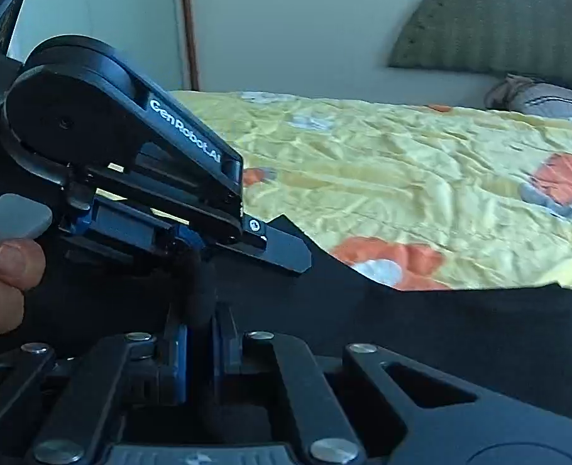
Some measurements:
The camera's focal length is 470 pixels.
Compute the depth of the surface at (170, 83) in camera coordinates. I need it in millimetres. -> around 1608 millimetres
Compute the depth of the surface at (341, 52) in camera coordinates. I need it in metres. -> around 1.495 metres
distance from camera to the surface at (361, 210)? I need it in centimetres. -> around 38.9 centimetres
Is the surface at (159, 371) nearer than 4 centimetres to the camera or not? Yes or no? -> no
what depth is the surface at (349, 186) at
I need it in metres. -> around 0.429 metres
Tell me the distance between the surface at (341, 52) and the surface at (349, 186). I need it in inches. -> around 47.6 inches
